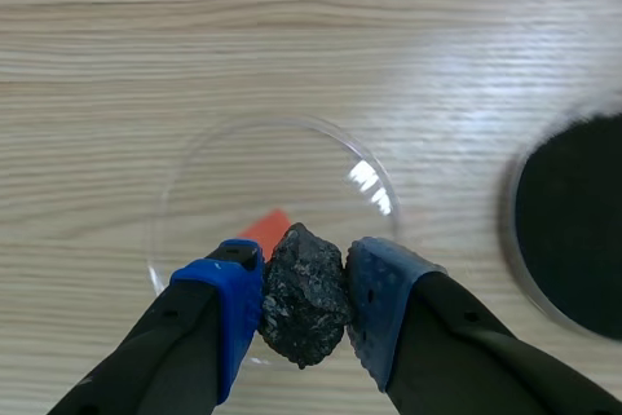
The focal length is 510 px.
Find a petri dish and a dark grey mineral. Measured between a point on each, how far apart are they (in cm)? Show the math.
Petri dish: pixel (255, 167), depth ≈ 19.1 cm
Dark grey mineral: pixel (307, 312), depth ≈ 13.6 cm
Offset in the image plane ≈ 5.1 cm
Depth offset = 19.1 - 13.6 = 5.5 cm
Straight-line distance = √(offset in the image plane² + depth offset²) = √(5.1² + 5.5²) = 7.5 cm
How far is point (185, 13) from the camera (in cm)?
19.8
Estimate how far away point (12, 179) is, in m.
0.199
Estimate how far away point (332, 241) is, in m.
0.186
